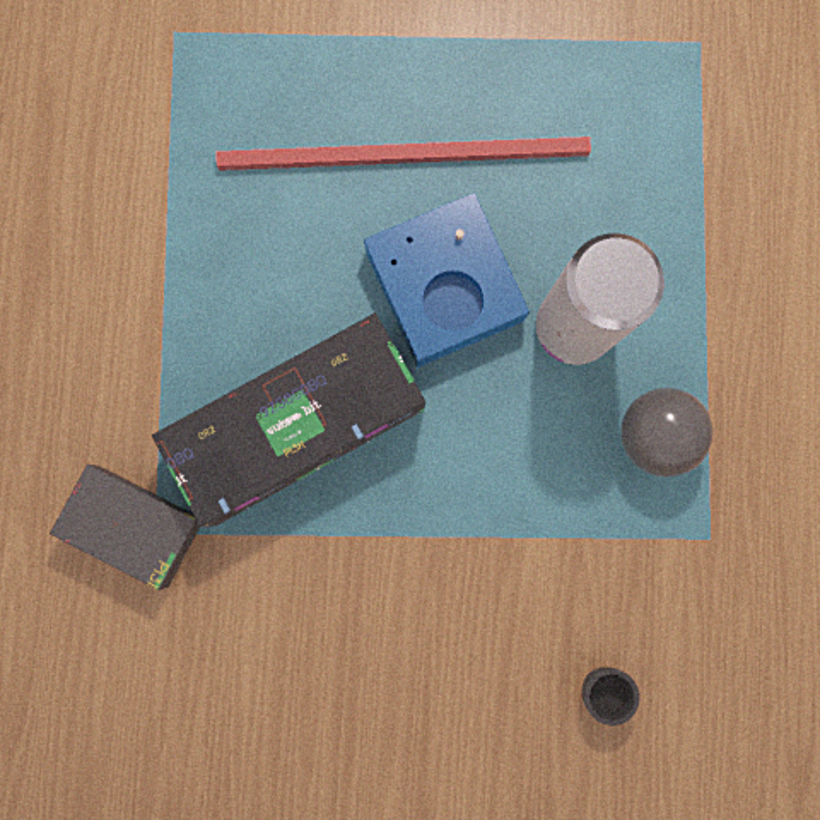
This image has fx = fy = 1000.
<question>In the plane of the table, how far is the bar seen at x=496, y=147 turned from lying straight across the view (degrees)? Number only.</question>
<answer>3</answer>
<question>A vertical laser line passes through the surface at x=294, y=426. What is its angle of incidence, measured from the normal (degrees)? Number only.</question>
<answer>0</answer>
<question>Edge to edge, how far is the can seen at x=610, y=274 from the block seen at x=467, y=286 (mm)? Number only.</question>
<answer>7</answer>
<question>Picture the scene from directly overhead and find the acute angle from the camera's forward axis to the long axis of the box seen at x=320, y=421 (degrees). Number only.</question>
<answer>57</answer>
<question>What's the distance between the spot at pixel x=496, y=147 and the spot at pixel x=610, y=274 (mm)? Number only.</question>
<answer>177</answer>
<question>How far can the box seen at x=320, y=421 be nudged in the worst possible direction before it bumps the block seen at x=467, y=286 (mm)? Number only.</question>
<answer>10</answer>
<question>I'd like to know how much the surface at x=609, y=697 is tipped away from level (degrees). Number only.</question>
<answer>0</answer>
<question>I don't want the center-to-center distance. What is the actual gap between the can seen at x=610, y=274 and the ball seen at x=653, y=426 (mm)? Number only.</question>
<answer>35</answer>
